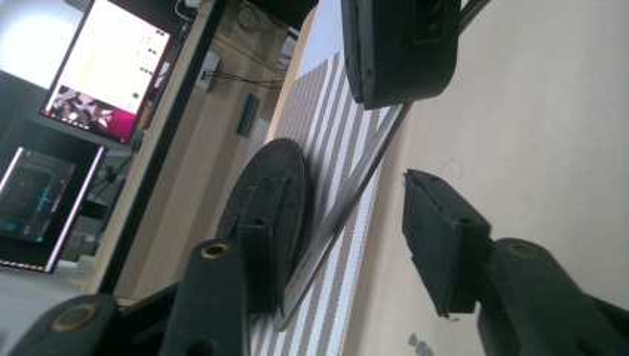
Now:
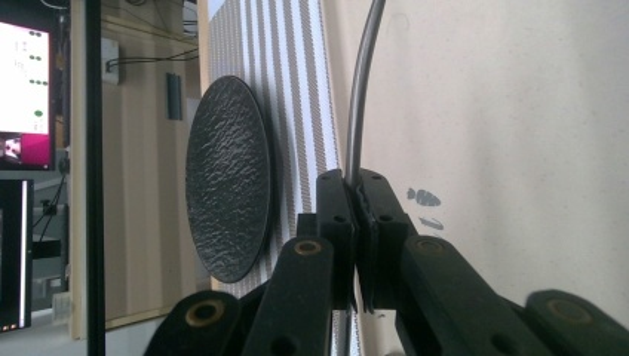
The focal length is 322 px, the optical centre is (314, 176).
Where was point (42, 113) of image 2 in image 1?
[138, 96]
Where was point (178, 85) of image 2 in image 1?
[255, 107]
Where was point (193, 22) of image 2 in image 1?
[287, 57]
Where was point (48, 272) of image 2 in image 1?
[87, 230]
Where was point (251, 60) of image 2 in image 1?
[316, 131]
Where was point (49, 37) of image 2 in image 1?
[169, 38]
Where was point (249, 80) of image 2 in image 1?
[308, 150]
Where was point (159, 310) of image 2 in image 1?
hidden
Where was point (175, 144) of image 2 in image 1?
[233, 158]
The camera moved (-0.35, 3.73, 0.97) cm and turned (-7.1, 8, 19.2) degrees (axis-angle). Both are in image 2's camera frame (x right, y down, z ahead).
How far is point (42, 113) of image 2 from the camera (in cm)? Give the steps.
Same point in image 1: (138, 96)
Lens distortion: small
Without the rotation = (138, 96) rotated by (7.1, -8, -19.2) degrees = (42, 122)
Shift in y = 122 - 113 = 9 px, too small to triangulate
Estimated depth ≈ 135.7 cm
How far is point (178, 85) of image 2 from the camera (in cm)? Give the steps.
Same point in image 1: (255, 107)
Lens distortion: small
Without the rotation = (255, 107) rotated by (7.1, -8, -19.2) degrees = (177, 94)
Shift in y = 94 - 85 = 9 px, too small to triangulate
Estimated depth ≈ 143.3 cm
